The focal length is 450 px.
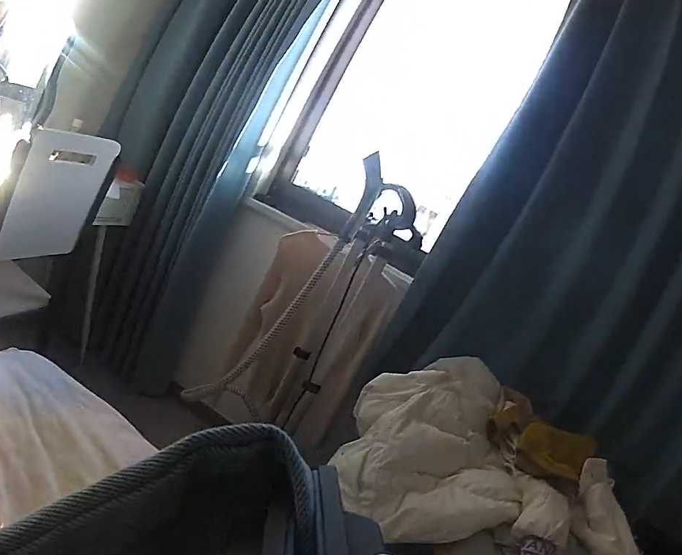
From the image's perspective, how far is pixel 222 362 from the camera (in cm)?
155.3

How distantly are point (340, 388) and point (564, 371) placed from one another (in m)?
0.696

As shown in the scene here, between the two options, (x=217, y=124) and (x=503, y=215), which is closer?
(x=503, y=215)

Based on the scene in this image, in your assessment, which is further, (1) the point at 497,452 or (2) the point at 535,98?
(2) the point at 535,98

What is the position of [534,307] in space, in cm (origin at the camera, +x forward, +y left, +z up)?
(125.1, -57.6, -7.0)

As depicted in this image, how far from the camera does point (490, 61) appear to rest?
137.0 centimetres

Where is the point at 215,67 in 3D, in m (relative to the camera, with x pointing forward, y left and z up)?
(1.472, 0.427, 0.782)

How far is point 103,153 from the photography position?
0.978 m

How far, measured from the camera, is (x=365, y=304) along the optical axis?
1.343m

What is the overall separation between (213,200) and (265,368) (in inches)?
23.02

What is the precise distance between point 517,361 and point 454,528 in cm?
61.4

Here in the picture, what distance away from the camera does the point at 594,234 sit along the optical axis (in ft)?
3.839

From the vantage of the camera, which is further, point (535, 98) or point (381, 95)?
point (381, 95)

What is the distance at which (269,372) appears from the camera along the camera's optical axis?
4.495 feet

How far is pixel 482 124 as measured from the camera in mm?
1409

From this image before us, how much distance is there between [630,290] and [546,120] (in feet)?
1.824

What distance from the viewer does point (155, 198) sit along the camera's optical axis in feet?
4.929
